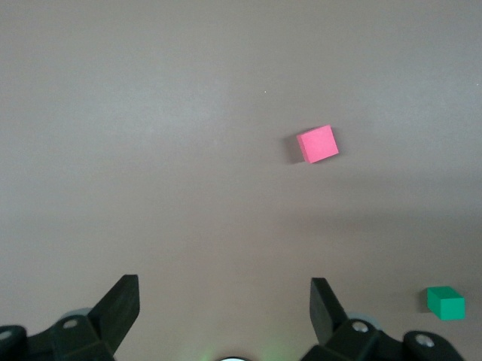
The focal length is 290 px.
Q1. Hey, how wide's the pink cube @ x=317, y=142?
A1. About 67 mm.

